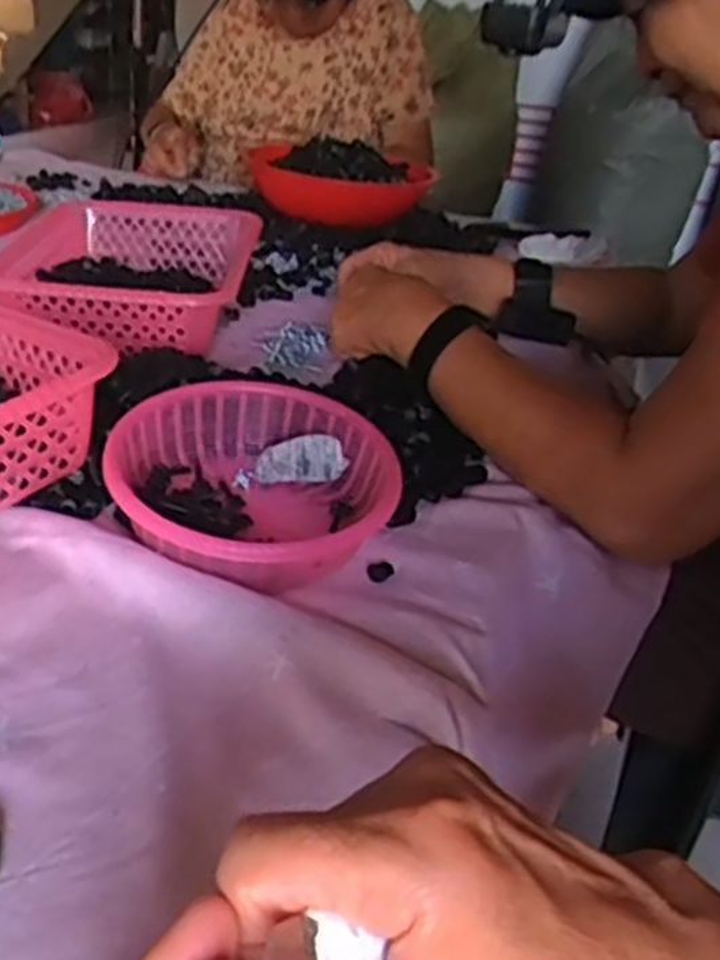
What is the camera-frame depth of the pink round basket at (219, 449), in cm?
57.0
